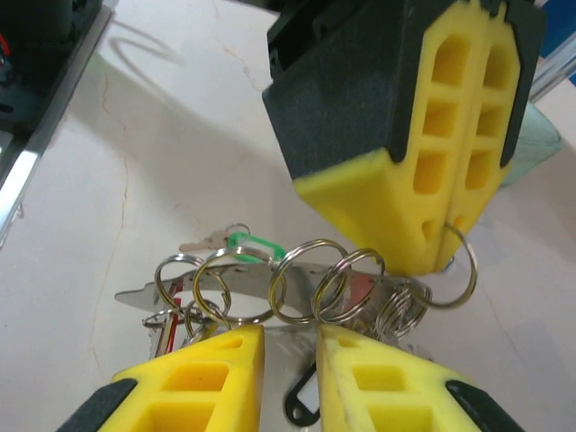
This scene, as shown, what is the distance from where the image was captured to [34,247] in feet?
0.634

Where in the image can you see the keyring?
[306, 281]

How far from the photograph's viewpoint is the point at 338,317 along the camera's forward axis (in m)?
0.104

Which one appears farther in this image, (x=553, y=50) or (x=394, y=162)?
(x=553, y=50)

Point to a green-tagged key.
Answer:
[252,243]

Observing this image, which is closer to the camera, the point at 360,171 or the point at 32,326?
the point at 360,171

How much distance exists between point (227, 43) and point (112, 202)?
0.268 metres

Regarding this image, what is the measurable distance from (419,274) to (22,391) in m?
0.179

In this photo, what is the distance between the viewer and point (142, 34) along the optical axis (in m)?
0.346

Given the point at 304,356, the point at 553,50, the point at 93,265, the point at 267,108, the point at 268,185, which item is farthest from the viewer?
the point at 553,50

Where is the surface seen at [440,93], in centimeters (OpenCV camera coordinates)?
(3.3, -2.6, 7.5)

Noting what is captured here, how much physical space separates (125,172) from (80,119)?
55 millimetres

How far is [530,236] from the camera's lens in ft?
1.634

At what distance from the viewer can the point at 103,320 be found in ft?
0.619

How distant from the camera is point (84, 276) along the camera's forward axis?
0.645 ft

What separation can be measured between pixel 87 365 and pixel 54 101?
0.190 m

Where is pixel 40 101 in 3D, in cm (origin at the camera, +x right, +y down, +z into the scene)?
(-17.0, -8.0, 24.2)

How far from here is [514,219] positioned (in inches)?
19.83

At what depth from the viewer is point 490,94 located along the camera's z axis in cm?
8.6

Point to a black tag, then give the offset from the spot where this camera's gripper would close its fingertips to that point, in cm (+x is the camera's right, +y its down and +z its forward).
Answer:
[301, 407], offset (0.8, 8.0, 11.4)
